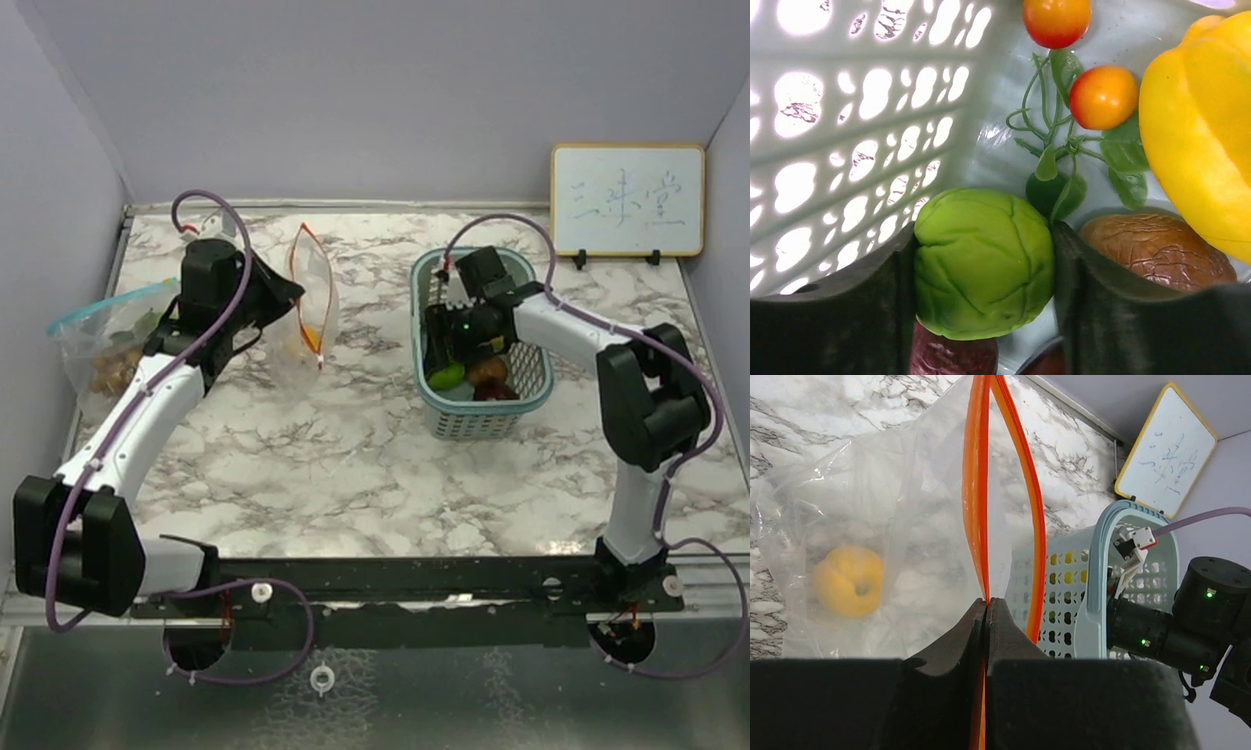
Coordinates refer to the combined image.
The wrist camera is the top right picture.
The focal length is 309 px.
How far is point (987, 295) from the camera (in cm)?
11.2
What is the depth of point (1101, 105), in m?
0.12
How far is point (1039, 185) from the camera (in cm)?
15.3
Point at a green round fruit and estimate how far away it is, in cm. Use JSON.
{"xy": [986, 261], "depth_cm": 11.3}
